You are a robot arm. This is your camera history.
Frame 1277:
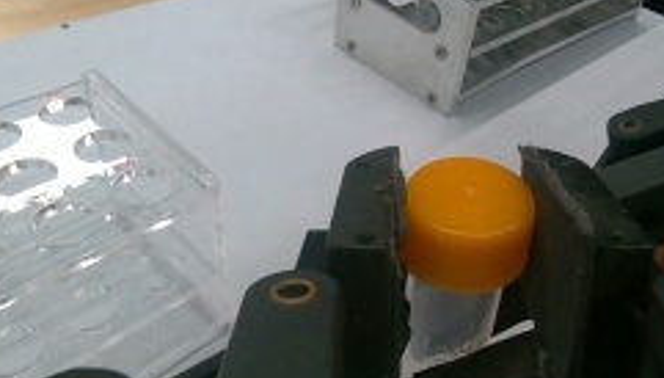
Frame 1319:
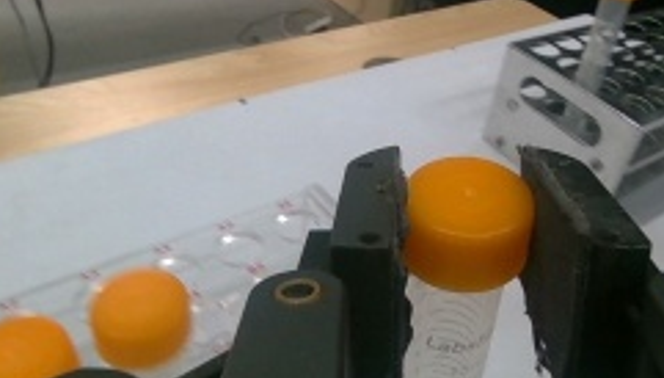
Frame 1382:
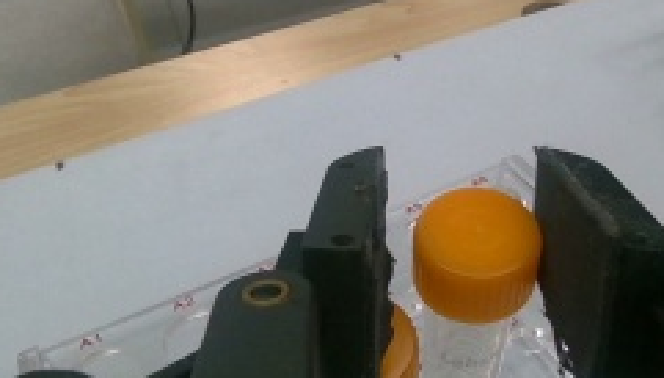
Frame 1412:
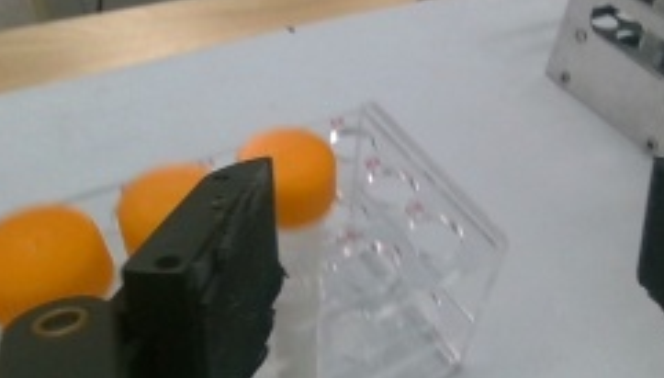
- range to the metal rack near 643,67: 30.8 cm
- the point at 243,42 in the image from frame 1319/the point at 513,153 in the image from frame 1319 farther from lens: the point at 243,42 in the image from frame 1319
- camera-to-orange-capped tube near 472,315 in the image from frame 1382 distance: 9.7 cm
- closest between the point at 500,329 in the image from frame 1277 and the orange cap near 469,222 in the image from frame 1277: the orange cap near 469,222 in the image from frame 1277
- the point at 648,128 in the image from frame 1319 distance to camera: 30.8 cm
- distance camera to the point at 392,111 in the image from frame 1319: 42.8 cm
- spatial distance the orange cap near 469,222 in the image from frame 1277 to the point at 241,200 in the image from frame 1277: 20.8 cm
